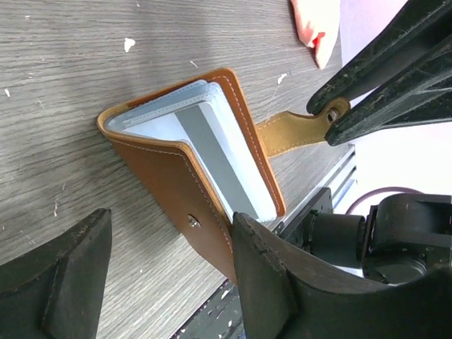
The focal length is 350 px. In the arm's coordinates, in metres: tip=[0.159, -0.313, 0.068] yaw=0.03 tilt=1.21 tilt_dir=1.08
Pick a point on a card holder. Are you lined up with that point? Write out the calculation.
Card holder: pixel (163, 163)
Where the gripper would land if it went straight down: (89, 218)
Error right in the image ≈ -0.003 m
Error up in the image ≈ 0.024 m
Image right, in the arm's axes = (cos(yaw), sin(yaw)) = (cos(0.03), sin(0.03)) = (1.000, 0.030)
Image up, in the arm's axes = (-sin(yaw), cos(yaw)) = (-0.030, 1.000)
Move = error right × image right + error up × image up = -0.003 × (1.000, 0.030) + 0.024 × (-0.030, 1.000) = (-0.004, 0.024) m
Target = tip + move = (0.159, -0.313) + (-0.004, 0.024) = (0.155, -0.289) m
Distance to move = √((-0.004)² + 0.024²) = 0.024 m
Lined up (within 0.02 m)? 0.024 ≥ 0.02, so no
